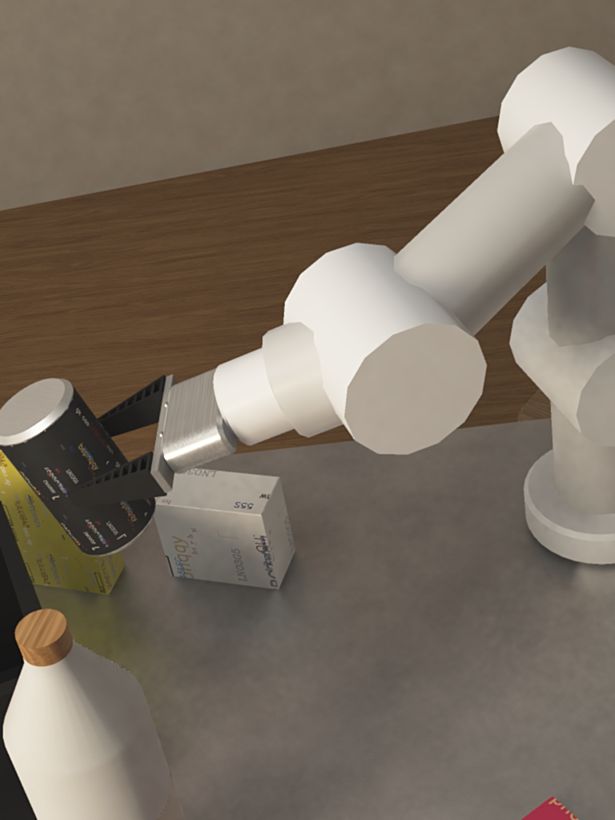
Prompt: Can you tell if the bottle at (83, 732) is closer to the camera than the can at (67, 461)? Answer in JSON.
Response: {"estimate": true}

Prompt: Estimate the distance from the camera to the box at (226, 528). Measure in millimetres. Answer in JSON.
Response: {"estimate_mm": 1236}

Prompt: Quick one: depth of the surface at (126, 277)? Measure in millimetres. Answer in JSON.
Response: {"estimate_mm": 3238}

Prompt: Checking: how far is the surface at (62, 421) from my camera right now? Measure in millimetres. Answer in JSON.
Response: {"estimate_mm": 991}

